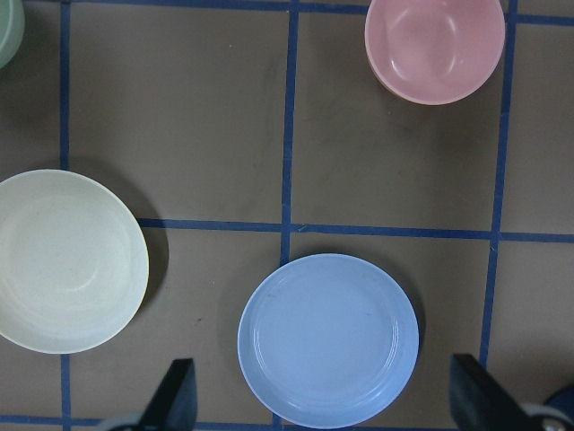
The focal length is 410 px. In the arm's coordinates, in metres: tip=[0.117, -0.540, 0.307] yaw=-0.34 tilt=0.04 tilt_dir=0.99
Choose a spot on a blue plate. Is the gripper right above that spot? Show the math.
Blue plate: at (327, 337)
Spot straight below the gripper: (297, 252)
Error right in the image ≈ 0.032 m
Error up in the image ≈ -0.099 m
Image right, in the arm's axes = (cos(yaw), sin(yaw)) = (cos(-0.34), sin(-0.34)) = (0.943, -0.333)
Image up, in the arm's axes = (-sin(yaw), cos(yaw)) = (0.333, 0.943)
Move = error right × image right + error up × image up = 0.032 × (0.943, -0.333) + (-0.099) × (0.333, 0.943) = (-0.003, -0.104) m
Goal = tip + move = (0.117, -0.540) + (-0.003, -0.104) = (0.114, -0.644) m
Length of the move = √((-0.003)² + (-0.104)²) = 0.104 m
Lined up (within 0.02 m)? 0.104 ≥ 0.02, so no
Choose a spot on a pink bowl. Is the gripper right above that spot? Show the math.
Pink bowl: at (433, 49)
Spot straight below the gripper: (297, 252)
Error right in the image ≈ 0.149 m
Error up in the image ≈ 0.218 m
Image right, in the arm's axes = (cos(yaw), sin(yaw)) = (cos(-0.34), sin(-0.34)) = (0.943, -0.333)
Image up, in the arm's axes = (-sin(yaw), cos(yaw)) = (0.333, 0.943)
Move = error right × image right + error up × image up = 0.149 × (0.943, -0.333) + 0.218 × (0.333, 0.943) = (0.213, 0.156) m
Goal = tip + move = (0.117, -0.540) + (0.213, 0.156) = (0.330, -0.384) m
Length of the move = √(0.213² + 0.156²) = 0.264 m
Lined up (within 0.02 m)? 0.264 ≥ 0.02, so no
